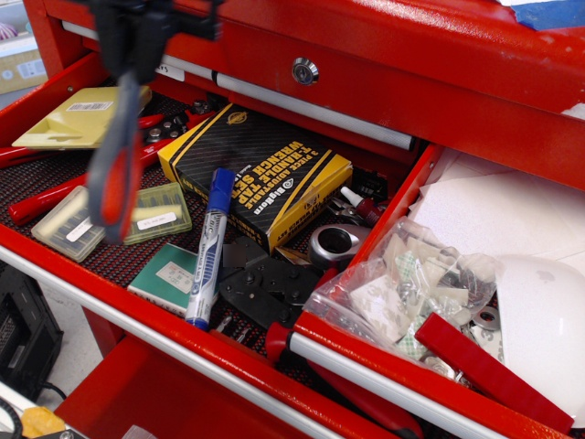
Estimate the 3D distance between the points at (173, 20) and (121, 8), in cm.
3.1
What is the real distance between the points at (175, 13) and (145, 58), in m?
0.032
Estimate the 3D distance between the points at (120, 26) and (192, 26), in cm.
4.8
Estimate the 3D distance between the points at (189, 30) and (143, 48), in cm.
2.9
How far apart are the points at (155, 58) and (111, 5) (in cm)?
3.7
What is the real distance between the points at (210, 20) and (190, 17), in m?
0.012
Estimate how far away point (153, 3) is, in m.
0.327
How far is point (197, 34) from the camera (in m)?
0.331
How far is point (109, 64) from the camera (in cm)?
34.3
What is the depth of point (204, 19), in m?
0.330
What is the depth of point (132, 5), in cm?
32.2
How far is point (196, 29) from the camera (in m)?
0.329
